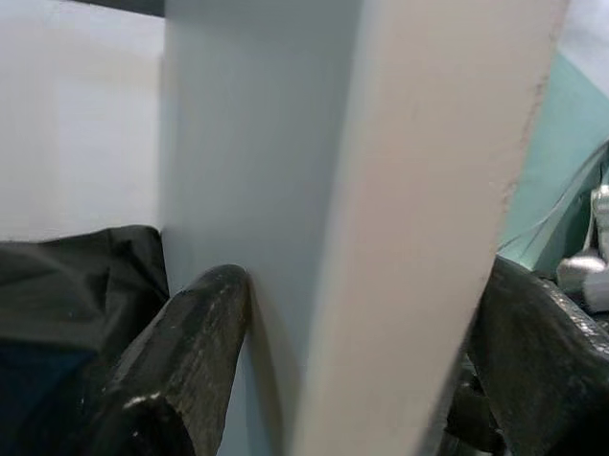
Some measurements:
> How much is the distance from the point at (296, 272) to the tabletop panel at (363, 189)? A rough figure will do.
2 centimetres
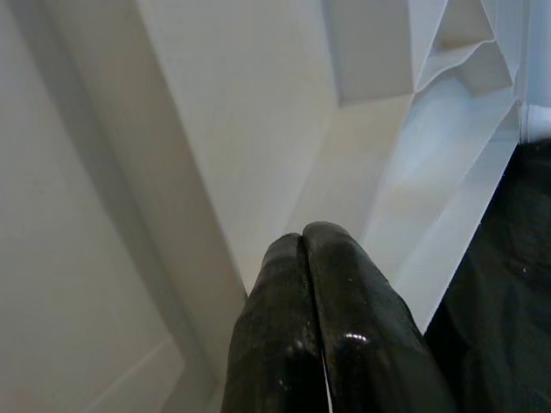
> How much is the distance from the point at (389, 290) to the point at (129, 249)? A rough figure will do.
7 centimetres
